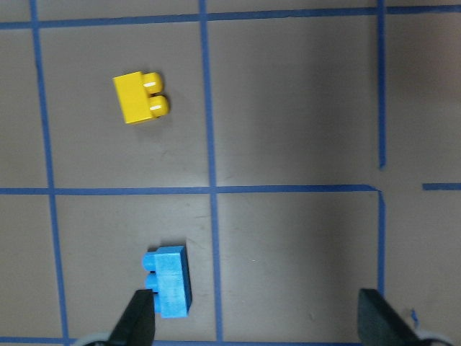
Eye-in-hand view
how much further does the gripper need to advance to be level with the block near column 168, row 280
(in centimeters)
29.4
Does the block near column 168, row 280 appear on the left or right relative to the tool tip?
left
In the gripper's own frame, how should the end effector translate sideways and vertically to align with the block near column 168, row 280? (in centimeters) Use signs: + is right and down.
-10.3, 12.5
